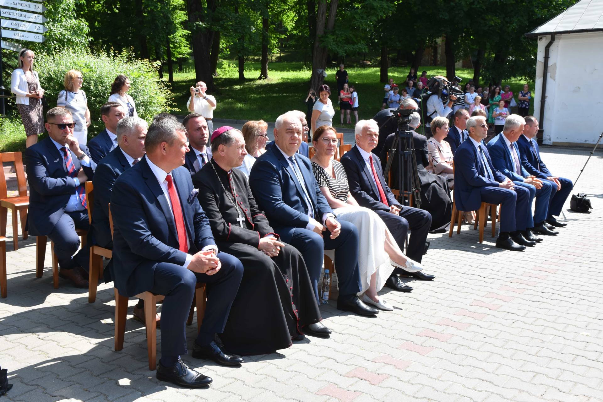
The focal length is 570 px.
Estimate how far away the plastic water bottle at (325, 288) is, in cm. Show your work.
Endpoints: (328, 268), (324, 304)
Physical size ≈ 31.9 cm
Size in the image = sqrt((328 - 324)^2 + (304 - 268)^2) = 36 px
Distance = focal length * physical size / size in the image = 570 * 31.9 / 36 = 505.1 cm
